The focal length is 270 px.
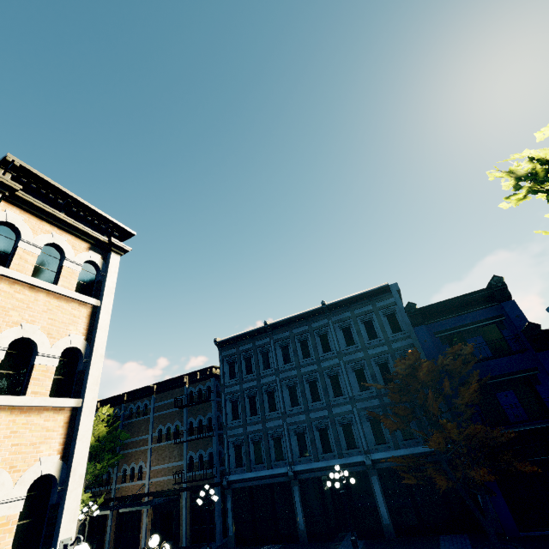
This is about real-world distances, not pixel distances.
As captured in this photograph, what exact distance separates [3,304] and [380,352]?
60.4 ft

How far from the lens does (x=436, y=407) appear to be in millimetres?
13258

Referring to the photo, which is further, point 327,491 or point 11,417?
point 327,491

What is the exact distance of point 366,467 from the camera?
1606 cm

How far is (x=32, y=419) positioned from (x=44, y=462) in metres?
0.84

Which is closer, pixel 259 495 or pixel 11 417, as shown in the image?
pixel 11 417

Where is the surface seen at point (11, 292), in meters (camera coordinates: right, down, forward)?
(-5.60, 0.37, 5.84)

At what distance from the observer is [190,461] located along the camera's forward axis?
22375mm

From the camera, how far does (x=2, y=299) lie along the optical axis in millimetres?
5652

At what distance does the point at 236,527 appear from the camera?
17969 millimetres

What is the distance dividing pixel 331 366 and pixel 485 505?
381 inches

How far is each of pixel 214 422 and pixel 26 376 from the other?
19.6 m

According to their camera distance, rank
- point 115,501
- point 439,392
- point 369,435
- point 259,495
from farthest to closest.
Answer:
point 115,501 > point 259,495 > point 369,435 > point 439,392

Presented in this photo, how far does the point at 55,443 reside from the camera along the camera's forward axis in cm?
559

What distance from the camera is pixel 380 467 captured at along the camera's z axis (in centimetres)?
1575

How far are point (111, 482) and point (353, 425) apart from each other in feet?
75.0

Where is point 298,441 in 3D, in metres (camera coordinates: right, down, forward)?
(1.64, 11.20, 18.42)

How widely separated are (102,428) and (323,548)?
1856 cm

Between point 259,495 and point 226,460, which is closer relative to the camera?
point 259,495

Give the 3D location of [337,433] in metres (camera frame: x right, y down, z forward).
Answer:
(4.01, 10.11, 17.44)

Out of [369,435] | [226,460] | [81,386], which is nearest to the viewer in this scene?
[81,386]

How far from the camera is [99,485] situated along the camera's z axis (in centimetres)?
2531

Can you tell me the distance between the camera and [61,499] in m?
5.34
